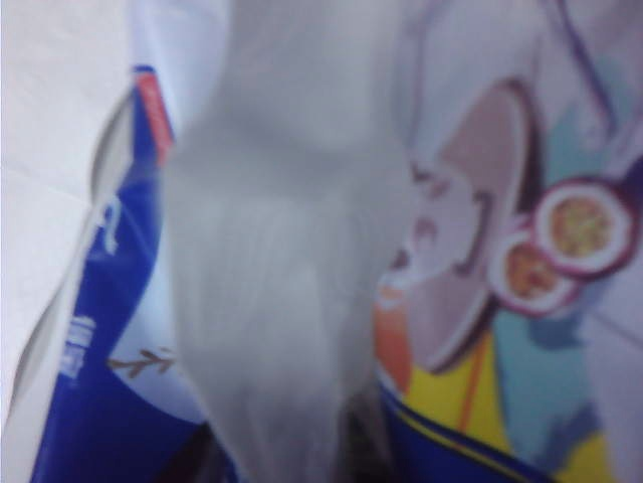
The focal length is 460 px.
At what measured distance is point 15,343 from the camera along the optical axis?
0.481ft

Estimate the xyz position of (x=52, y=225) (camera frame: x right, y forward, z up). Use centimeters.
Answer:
(-8.8, 14.7, 0.5)

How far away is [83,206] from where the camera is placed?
145mm

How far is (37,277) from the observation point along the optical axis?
5.77 inches

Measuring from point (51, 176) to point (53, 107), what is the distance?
23 mm

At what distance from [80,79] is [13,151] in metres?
0.034

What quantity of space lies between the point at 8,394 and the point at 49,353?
21mm

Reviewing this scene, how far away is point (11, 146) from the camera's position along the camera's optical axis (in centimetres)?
15.4

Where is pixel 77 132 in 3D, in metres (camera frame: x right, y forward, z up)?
(-0.080, 0.148, 0.035)

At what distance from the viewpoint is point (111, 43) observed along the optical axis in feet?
0.486

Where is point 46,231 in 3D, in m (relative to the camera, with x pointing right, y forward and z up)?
(-0.090, 0.147, 0.003)

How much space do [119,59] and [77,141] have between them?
0.029 meters

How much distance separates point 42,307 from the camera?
14.5cm

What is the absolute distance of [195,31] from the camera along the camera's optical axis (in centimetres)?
14.0

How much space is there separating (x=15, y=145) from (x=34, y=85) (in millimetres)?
21

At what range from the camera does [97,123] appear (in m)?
0.146

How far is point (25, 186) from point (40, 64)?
0.137 ft

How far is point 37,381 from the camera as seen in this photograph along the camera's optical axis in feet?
0.468
